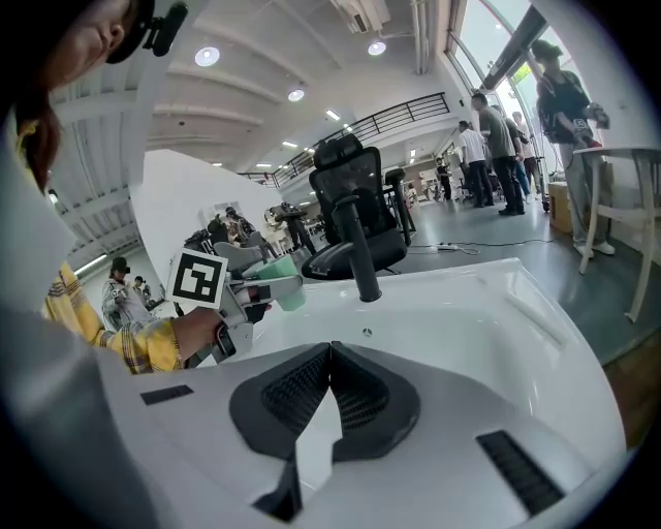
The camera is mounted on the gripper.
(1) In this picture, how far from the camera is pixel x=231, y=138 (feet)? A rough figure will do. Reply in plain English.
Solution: 14 ft.
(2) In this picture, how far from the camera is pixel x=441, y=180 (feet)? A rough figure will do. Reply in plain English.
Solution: 12 ft.
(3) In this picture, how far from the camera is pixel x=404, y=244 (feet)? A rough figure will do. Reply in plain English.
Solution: 2 ft.
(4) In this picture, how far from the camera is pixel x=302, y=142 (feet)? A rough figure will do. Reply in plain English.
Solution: 17 ft.
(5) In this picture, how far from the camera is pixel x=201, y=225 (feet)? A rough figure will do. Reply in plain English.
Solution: 8 ft.
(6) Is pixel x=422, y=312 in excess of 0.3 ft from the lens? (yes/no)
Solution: Yes.
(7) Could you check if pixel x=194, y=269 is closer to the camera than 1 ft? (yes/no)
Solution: Yes.
